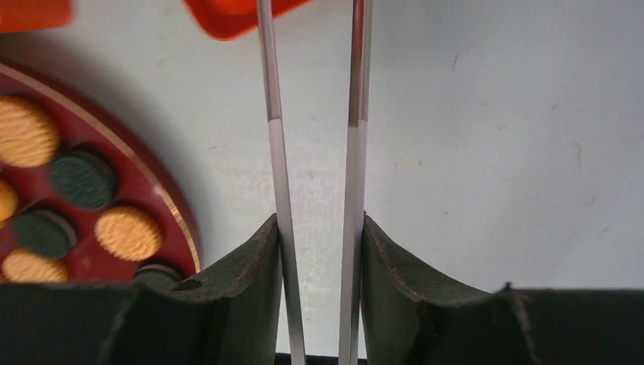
Measured across, the tan cookie at [126, 230] comes to 1.9 inches.
From the viewpoint of this photo, the orange tray at [226, 17] is 7.3 inches away.
In camera coordinates, the tan cookie at [126, 230] has a depth of 9.8 inches.
